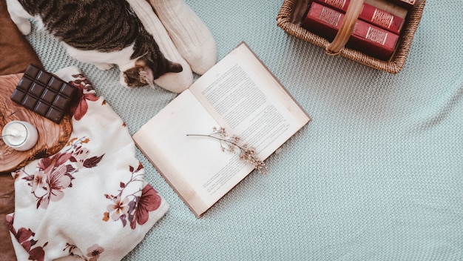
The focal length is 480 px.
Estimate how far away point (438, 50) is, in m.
0.945
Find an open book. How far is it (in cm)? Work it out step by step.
Position in the image: (228, 110)
Opposite edges: (163, 176), (276, 78)
Apparent size = √((276 − 163)² + (176 − 78)²) = 150 px
Physical size ≈ 28.7 cm
Depth = focal length × physical size ÷ apparent size = 480 × 28.7 ÷ 150 = 91.8 cm
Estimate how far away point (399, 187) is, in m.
0.937
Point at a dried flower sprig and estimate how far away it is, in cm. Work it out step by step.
Position in the image: (237, 147)
Opposite edges: (186, 134), (268, 170)
Apparent size = √((268 − 186)² + (170 − 134)²) = 90 px
Physical size ≈ 17.0 cm
Depth = focal length × physical size ÷ apparent size = 480 × 17.0 ÷ 90 = 90.7 cm
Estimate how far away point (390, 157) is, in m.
0.944
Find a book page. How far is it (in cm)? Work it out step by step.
Position in the image: (190, 153)
Opposite edges: (160, 110), (221, 196)
Apparent size = √((221 − 160)² + (196 − 110)²) = 105 px
Physical size ≈ 20.2 cm
Depth = focal length × physical size ÷ apparent size = 480 × 20.2 ÷ 105 = 92.3 cm
